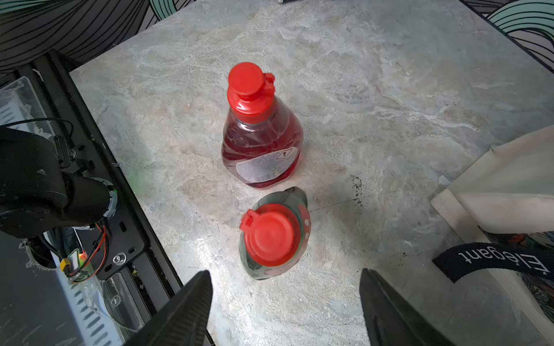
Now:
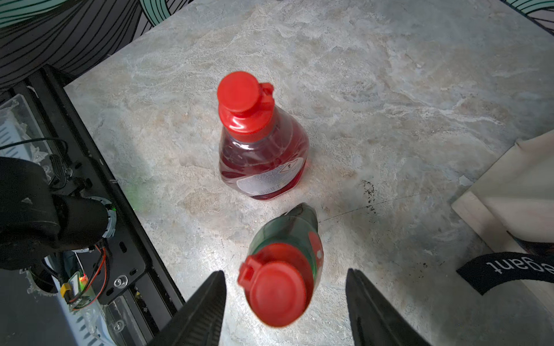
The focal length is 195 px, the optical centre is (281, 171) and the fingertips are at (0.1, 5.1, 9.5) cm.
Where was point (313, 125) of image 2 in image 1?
[308, 122]
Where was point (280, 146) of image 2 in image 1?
[277, 131]
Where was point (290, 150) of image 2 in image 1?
[286, 136]
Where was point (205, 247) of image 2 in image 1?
[202, 230]
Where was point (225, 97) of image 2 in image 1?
[234, 82]
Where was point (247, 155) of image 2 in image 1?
[248, 136]
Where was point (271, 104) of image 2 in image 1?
[272, 92]
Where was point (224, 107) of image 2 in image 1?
[233, 90]
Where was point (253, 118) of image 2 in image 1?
[257, 102]
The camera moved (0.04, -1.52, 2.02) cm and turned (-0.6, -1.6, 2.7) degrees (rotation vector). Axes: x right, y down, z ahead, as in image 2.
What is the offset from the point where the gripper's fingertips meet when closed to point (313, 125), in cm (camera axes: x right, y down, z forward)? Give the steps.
In image 1: (308, 122)
Lens distortion: small
Without the rotation = (308, 122) rotated by (0.6, 1.6, -2.7) degrees = (311, 118)
Parallax in y = 118 - 125 = -7 px, too small to triangulate
Estimated depth: about 32.0 cm
Right of the camera: about 5.2 cm
Down from the camera: about -7.1 cm
Offset = (right, down, depth) - fingertips = (5.2, -7.1, 32.0) - (0.1, 5.1, 9.5) = (5.1, -12.2, 22.5) cm
Between the fingers? no
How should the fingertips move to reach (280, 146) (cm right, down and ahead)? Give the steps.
In image 1: (277, 131)
Lens distortion: small, but non-square pixels can throw off triangulation
Estimated depth: about 13.1 cm
Right of the camera = (x - centre x) * depth / focal length = (280 - 281) * 13.1 / 195 = -0.1 cm
Down from the camera = (y - centre y) * depth / focal length = (146 - 171) * 13.1 / 195 = -1.7 cm
Offset = (right, down, depth) - fingertips = (-0.1, -1.7, 13.1) - (0.1, 5.1, 9.5) = (-0.2, -6.8, 3.6) cm
Between the fingers? no
